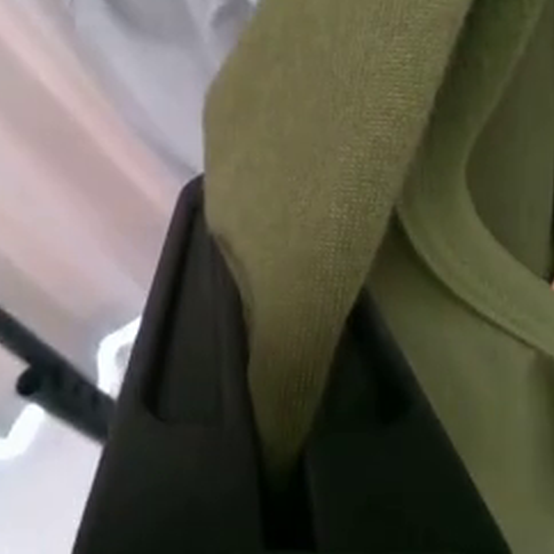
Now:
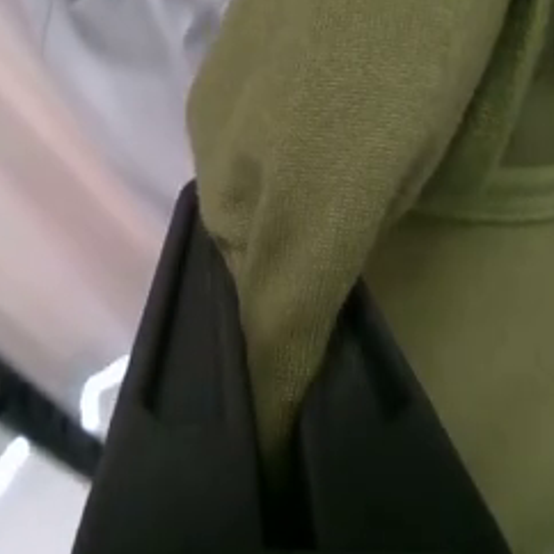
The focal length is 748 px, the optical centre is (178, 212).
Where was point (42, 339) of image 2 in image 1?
[61, 301]
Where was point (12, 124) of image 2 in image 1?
[31, 89]
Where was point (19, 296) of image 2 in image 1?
[38, 259]
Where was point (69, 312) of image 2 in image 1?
[88, 275]
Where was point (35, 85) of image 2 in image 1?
[54, 50]
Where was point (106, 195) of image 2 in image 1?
[124, 159]
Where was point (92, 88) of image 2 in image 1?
[119, 64]
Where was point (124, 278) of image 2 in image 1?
[142, 241]
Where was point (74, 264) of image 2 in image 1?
[92, 227]
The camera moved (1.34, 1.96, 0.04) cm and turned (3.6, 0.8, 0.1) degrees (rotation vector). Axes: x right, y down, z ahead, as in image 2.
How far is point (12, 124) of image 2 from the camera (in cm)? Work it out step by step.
Match in image 1: (31, 89)
Lens distortion: small
Corrected for the turn = (31, 89) rotated by (-3.6, -0.8, -0.1) degrees = (21, 137)
Parallax in y = 137 - 124 = 13 px
Pixels from centre = 137 - 212 = -75 px
Depth = (focal length × move down - pixels from centre × move ahead) / parallax = (748 × 1.96 - (-75) × 0.04) / 13 = (1466.08 - (-3)) / 13 = 1469.08 / 13 = 113.0 cm
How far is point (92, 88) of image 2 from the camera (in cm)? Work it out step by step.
Match in image 1: (119, 64)
Lens distortion: small
Corrected for the turn = (119, 64) rotated by (-3.6, -0.8, -0.1) degrees = (109, 112)
Parallax in y = 112 - 88 = 24 px
Pixels from centre = 112 - 212 = -100 px
Depth = (focal length × move down - pixels from centre × move ahead) / parallax = (748 × 1.96 - (-100) × 0.04) / 24 = (1466.08 - (-4)) / 24 = 1470.08 / 24 = 61.3 cm
